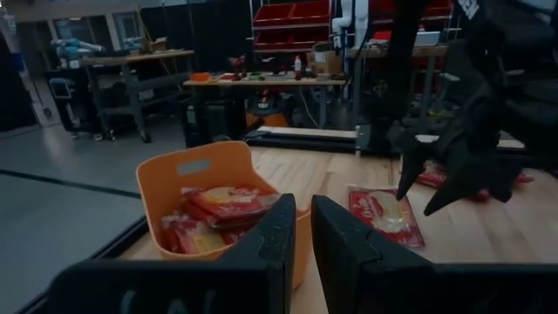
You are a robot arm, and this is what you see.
Need the closer of pixel (440,38) and pixel (55,289) to the camera.
pixel (55,289)

Check whether the distance from the camera to pixel (135,240) is below 0.7 m.
yes

What's farther from the viewpoint: pixel (286,107) or pixel (200,33)?
pixel (200,33)

Estimate how far from the lens pixel (335,44) is.
2.62 m

